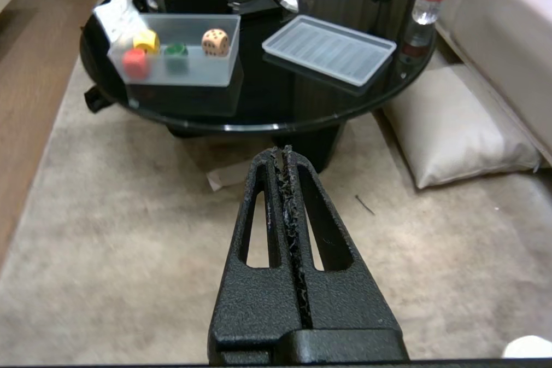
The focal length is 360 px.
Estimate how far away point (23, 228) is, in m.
1.06
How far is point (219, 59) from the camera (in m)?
0.72
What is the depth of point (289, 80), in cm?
78.2
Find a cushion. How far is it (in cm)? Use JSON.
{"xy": [461, 140], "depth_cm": 101.4}
